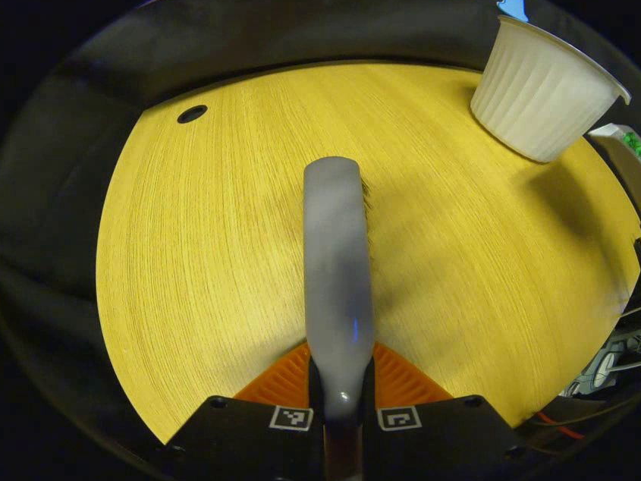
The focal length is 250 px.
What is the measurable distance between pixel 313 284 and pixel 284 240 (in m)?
0.059

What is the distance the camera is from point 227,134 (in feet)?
0.733

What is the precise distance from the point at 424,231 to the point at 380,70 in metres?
0.314

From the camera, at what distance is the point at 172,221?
7.32 inches

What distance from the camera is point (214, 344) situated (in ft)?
0.479

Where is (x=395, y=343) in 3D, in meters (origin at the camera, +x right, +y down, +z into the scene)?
(0.048, 0.077, 0.140)

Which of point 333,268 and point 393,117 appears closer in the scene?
point 333,268

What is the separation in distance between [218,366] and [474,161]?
304 mm

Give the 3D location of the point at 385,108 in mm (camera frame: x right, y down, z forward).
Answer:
(71, -173, 232)

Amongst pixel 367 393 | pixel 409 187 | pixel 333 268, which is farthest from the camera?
pixel 409 187

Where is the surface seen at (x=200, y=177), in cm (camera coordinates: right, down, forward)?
(-11.4, -6.7, 20.2)

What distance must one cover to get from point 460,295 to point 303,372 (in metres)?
0.121

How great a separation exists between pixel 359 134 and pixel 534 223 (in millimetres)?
201

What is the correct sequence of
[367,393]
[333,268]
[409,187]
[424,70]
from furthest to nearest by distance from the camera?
[424,70], [409,187], [333,268], [367,393]

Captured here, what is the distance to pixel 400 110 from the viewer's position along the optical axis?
9.08 inches

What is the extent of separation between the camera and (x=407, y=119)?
0.223m

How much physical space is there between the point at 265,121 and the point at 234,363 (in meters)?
0.251

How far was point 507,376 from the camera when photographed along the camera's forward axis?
0.117 m

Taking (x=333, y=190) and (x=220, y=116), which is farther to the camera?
(x=220, y=116)

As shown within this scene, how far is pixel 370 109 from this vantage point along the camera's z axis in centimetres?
23.1

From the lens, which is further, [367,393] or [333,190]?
[333,190]

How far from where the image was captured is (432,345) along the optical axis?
136mm

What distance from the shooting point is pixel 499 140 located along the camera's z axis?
0.700 ft
